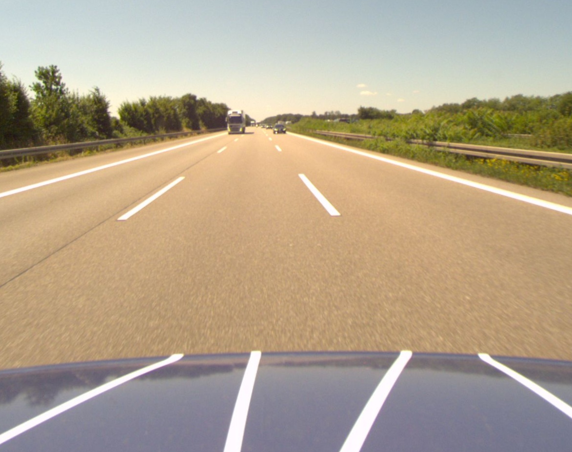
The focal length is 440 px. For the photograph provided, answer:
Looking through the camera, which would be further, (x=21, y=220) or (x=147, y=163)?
(x=147, y=163)

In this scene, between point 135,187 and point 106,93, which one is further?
point 106,93

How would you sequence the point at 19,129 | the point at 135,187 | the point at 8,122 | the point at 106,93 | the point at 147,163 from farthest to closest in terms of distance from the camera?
1. the point at 106,93
2. the point at 19,129
3. the point at 8,122
4. the point at 147,163
5. the point at 135,187

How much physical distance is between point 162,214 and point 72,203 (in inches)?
111

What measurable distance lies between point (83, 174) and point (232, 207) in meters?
9.09

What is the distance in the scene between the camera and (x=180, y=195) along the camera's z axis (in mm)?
10570

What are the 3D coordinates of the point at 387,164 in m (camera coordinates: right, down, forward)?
(3.63, -2.31, 16.42)

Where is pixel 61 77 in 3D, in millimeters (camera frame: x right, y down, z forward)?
(-15731, -10174, 28462)

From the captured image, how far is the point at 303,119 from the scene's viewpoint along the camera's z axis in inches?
2738

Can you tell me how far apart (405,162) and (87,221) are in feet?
40.5

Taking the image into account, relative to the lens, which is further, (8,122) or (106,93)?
(106,93)

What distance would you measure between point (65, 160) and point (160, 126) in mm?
39041

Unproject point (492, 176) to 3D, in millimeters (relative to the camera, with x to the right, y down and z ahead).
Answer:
(5211, -1334, 11695)

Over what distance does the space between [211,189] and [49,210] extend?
150 inches

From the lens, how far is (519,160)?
1107 centimetres

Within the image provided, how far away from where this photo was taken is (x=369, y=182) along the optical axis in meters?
11.9

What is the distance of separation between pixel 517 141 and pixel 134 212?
12159 mm

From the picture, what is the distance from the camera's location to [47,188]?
11924mm

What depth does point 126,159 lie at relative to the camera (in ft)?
70.5

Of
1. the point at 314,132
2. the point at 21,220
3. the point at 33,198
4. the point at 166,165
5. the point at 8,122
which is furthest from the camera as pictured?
the point at 314,132

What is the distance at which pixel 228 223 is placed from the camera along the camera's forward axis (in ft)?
24.8

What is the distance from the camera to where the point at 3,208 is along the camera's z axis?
30.5ft

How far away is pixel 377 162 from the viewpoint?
1721cm
